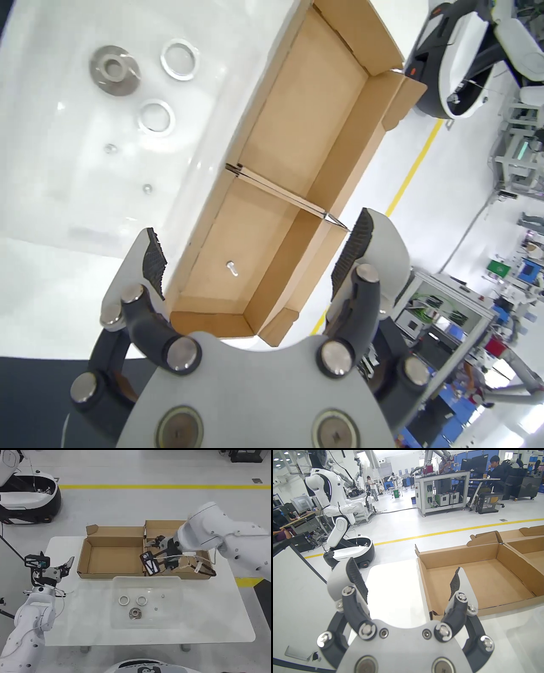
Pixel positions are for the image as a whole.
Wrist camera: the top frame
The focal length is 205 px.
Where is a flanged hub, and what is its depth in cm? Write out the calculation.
Pixel: (113, 70)
Edge pixels: (98, 87), (130, 55)
Apparent span = √((130 - 98)² + (87 - 55)²) = 45 px
Physical span ≈ 5.5 cm
Depth = focal length × physical span / apparent span = 205 × 5.5 / 45 = 25.1 cm
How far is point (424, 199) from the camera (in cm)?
205.7
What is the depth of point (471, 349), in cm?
193.6
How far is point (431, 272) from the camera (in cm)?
291.8
